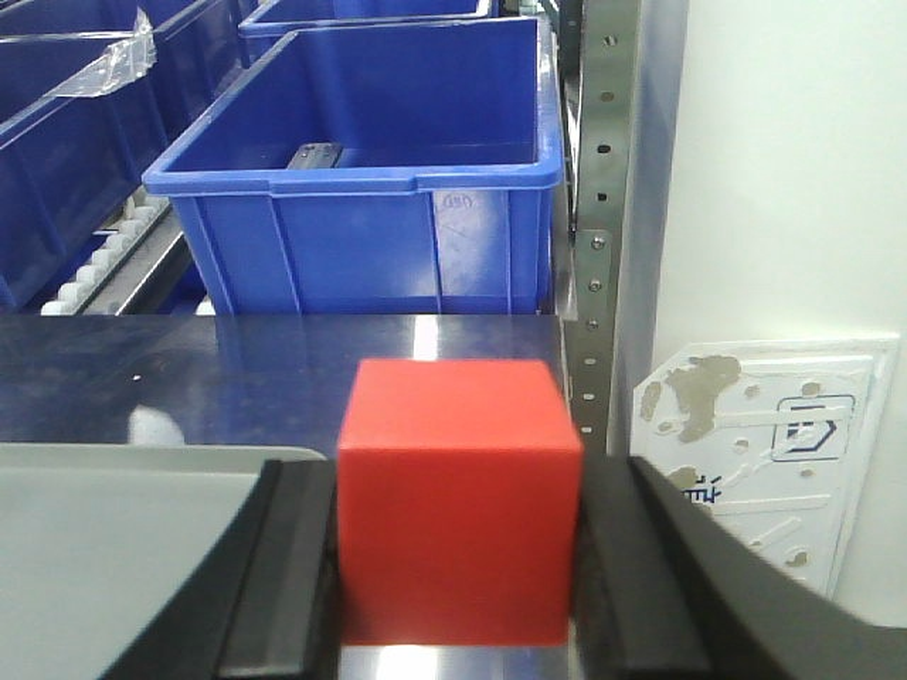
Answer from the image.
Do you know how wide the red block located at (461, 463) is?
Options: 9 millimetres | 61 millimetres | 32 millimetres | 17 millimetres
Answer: 32 millimetres
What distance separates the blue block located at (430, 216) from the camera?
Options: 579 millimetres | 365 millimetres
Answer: 579 millimetres
